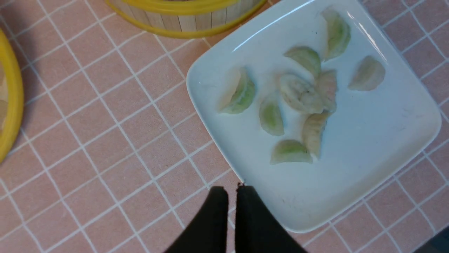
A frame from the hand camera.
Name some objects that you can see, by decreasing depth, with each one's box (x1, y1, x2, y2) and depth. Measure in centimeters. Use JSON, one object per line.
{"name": "white square plate", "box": [187, 0, 441, 232], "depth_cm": 37.5}
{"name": "green dumpling", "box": [322, 8, 351, 60], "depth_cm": 37.1}
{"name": "green dumpling", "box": [284, 46, 321, 78], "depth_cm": 37.0}
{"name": "green dumpling", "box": [259, 92, 284, 136], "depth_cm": 36.1}
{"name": "green dumpling", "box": [270, 140, 313, 165], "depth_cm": 35.9}
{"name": "green dumpling", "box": [221, 68, 255, 114], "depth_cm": 35.6}
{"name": "yellow-rimmed bamboo steamer", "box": [0, 30, 24, 162], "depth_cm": 34.5}
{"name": "yellow-rimmed bamboo steamer", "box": [106, 0, 267, 39], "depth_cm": 33.9}

